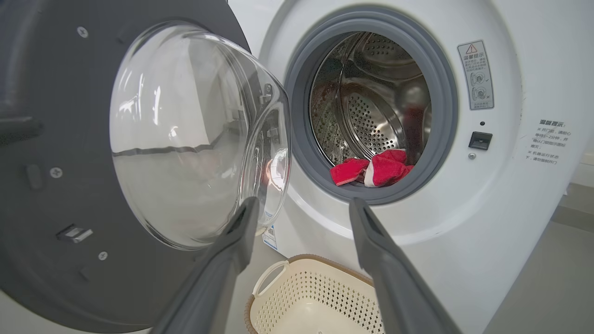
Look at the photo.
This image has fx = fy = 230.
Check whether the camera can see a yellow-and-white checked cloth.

nope

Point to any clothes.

375,169

